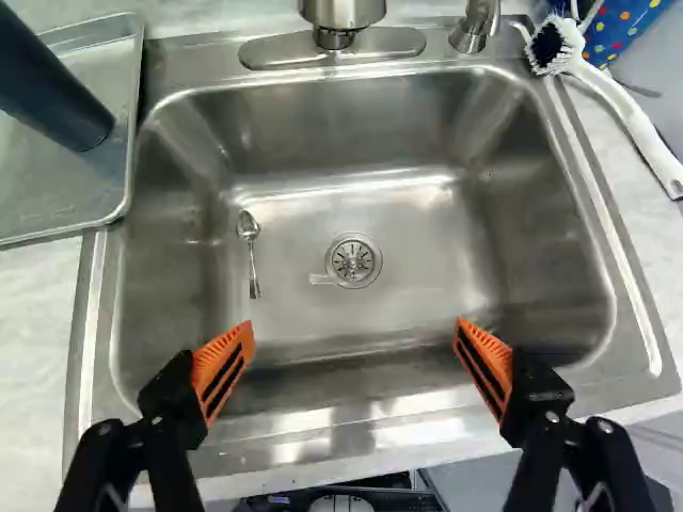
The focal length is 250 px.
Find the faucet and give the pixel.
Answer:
(342, 12)

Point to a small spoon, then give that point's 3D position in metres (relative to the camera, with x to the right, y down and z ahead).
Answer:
(253,250), at (-0.191, -0.030, 0.497)

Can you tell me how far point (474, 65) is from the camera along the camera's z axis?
360mm

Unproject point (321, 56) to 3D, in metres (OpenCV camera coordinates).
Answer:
(-0.040, -0.282, 0.341)

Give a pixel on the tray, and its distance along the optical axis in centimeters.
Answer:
(118, 175), 29.5 centimeters

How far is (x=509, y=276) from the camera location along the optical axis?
431mm

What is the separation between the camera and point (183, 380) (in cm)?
11.8

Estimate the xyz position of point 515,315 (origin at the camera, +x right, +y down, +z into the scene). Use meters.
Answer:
(0.266, 0.081, 0.413)

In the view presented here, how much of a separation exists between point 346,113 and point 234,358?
0.39 meters

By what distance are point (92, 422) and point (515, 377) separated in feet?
1.19

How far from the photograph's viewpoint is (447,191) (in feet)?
1.76

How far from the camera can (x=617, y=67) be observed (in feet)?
1.11

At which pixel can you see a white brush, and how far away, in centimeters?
(614, 100), 32.9 centimeters

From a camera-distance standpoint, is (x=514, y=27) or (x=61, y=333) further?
(x=514, y=27)

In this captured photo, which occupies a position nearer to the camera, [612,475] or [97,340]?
[612,475]

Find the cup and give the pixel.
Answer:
(64,96)

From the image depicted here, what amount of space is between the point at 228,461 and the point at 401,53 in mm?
525

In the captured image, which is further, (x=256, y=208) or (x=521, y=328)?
(x=256, y=208)

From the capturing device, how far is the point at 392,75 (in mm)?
358

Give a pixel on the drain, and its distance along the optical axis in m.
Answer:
(352, 261), 0.502 m

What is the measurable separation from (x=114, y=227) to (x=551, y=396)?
0.41 meters

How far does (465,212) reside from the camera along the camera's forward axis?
511 mm

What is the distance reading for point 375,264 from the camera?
50.2 centimetres
